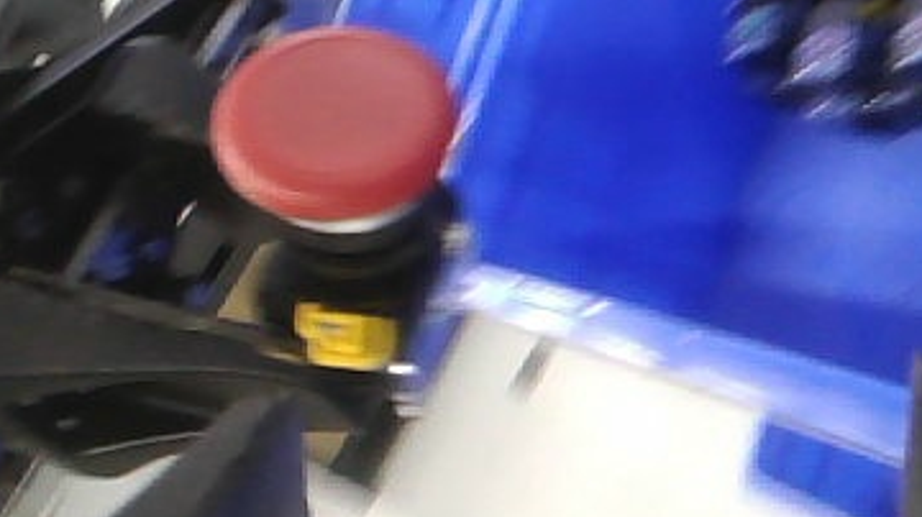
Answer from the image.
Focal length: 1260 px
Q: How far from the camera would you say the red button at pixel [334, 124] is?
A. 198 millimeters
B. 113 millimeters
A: A
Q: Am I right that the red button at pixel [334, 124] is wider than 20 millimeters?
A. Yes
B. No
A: A
